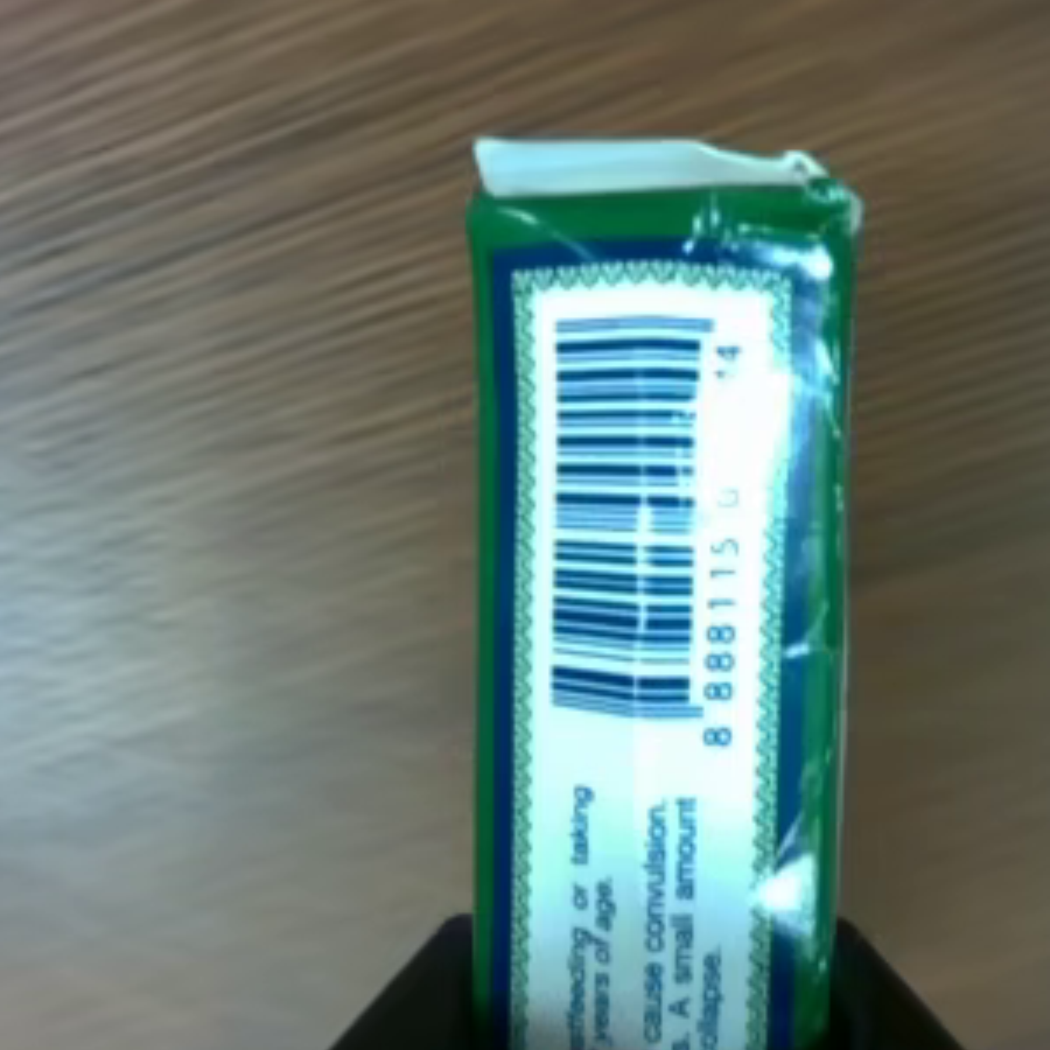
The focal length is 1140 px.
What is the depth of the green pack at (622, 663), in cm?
7.3
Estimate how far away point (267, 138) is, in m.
0.116
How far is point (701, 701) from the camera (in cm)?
7.1
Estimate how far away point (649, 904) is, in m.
0.072
